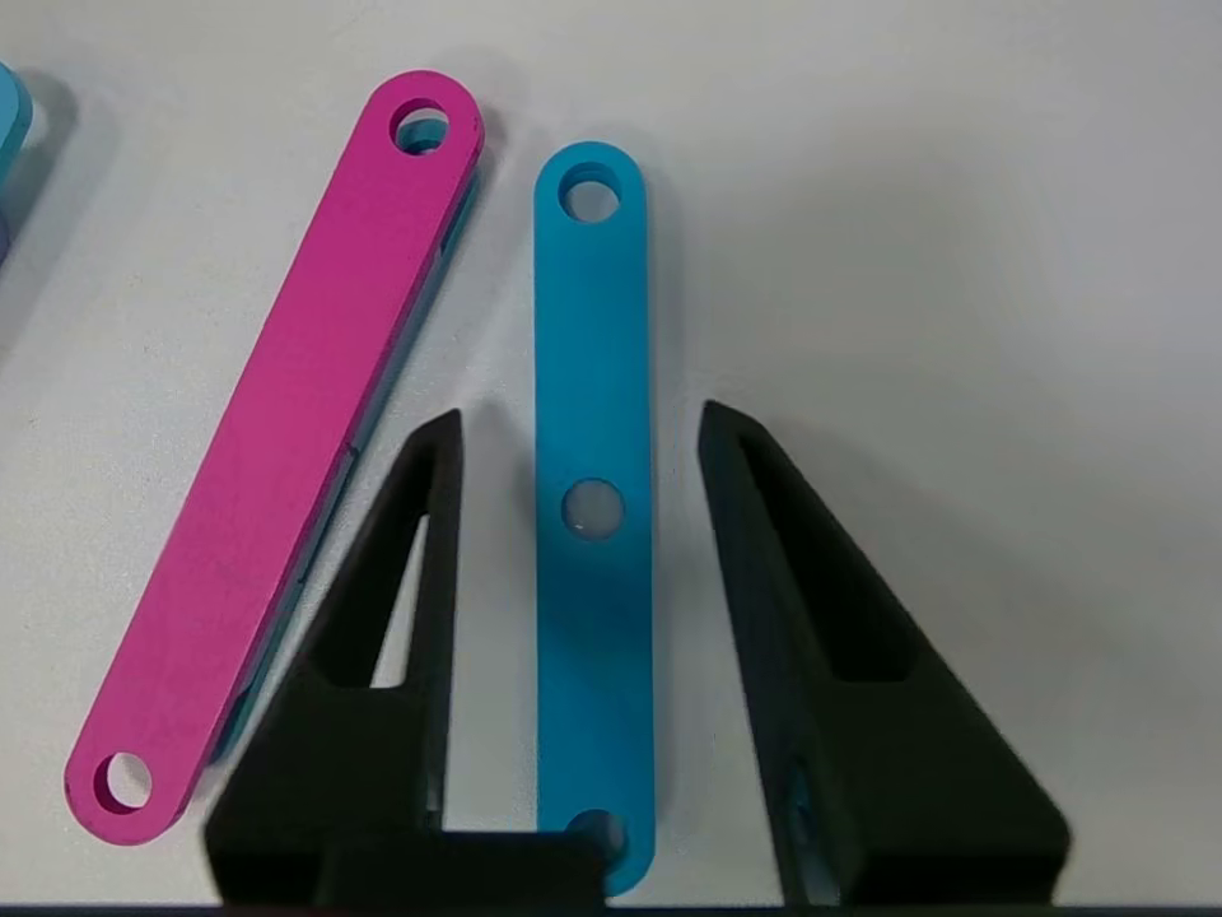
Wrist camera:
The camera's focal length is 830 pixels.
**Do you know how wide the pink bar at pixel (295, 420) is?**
2.1 centimeters

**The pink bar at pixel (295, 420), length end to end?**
13.0 centimeters

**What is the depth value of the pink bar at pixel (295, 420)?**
12.9 centimeters

